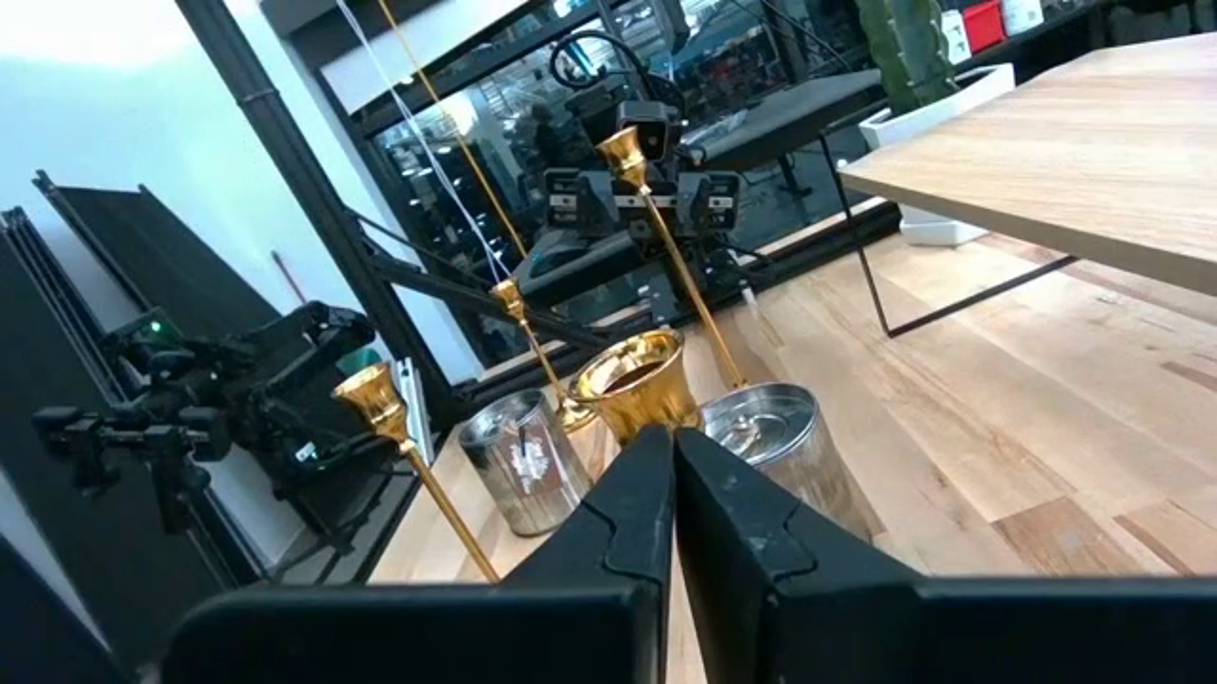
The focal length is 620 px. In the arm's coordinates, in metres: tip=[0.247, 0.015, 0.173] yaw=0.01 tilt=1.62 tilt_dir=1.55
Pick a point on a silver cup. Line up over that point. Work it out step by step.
Silver cup: pixel (518, 447)
Going straight down, the gripper lands: below the picture
Offset right in the picture ≈ -0.144 m
Offset up in the picture ≈ 0.306 m
Picture right, in the arm's axes = (cos(yaw), sin(yaw)) = (cos(0.01), sin(0.01)) = (1.000, 0.010)
Picture up, in the arm's axes = (-sin(yaw), cos(yaw)) = (-0.010, 1.000)
Move = offset right * picture right + offset up * picture up = -0.144 * (1.000, 0.010) + 0.306 * (-0.010, 1.000) = (-0.147, 0.305) m
New position = tip + move = (0.247, 0.015) + (-0.147, 0.305) = (0.100, 0.320) m
Distance to move = sqrt((-0.147)^2 + 0.305^2) = 0.339 m
Already lined up (within 0.02 m)? 0.339 >= 0.02, so no
